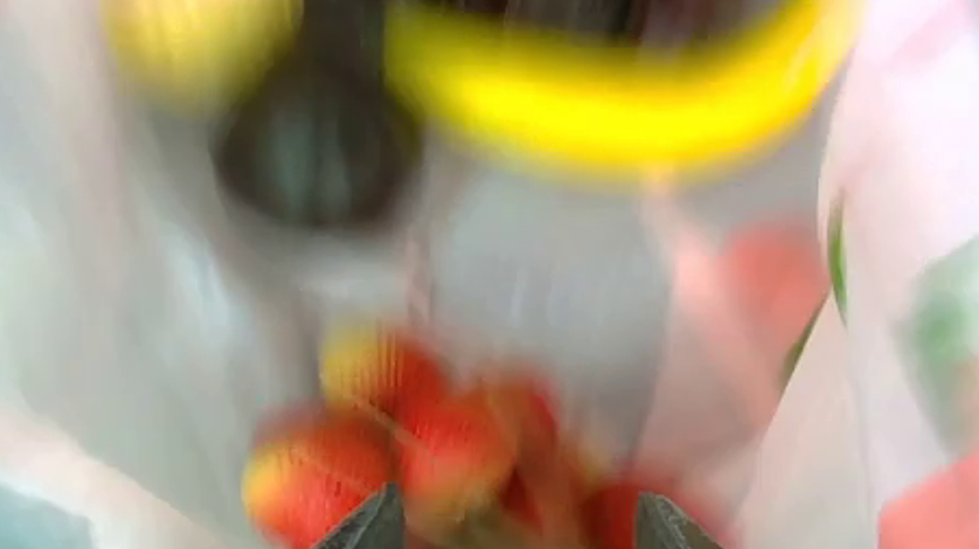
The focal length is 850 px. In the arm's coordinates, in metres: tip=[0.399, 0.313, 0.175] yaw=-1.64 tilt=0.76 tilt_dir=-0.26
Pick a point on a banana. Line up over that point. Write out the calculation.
Banana: at (621, 92)
Spot straight below the gripper: (441, 404)
Gap right in the picture: about 0.050 m
Gap up in the picture: about 0.099 m
Picture right, in the arm's axes = (cos(yaw), sin(yaw)) = (cos(-1.64), sin(-1.64)) = (-0.069, -0.998)
Picture up, in the arm's axes = (-sin(yaw), cos(yaw)) = (0.998, -0.069)
Move = gap right * picture right + gap up * picture up = 0.050 * (-0.069, -0.998) + 0.099 * (0.998, -0.069) = (0.095, -0.057) m
Target = tip + move = (0.399, 0.313) + (0.095, -0.057) = (0.494, 0.256) m
Distance to move = sqrt(0.095^2 + (-0.057)^2) = 0.111 m
Lined up before moving (within 0.02 m)? 0.111 >= 0.02, so no
